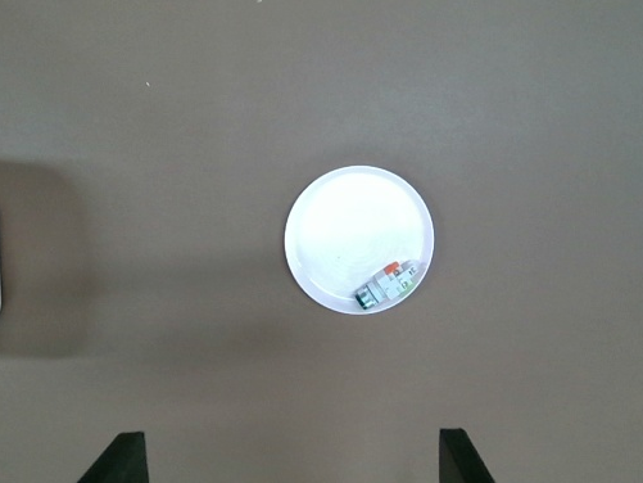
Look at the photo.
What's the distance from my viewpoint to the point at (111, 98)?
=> about 61.7 cm
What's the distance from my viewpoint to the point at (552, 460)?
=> about 66.3 cm
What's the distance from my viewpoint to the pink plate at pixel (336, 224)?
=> about 62.7 cm
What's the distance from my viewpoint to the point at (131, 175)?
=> about 62.7 cm
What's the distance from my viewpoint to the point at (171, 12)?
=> about 60.4 cm
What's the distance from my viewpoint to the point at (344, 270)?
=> about 63.4 cm
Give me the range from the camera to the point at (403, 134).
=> about 61.6 cm
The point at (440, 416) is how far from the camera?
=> about 65.8 cm
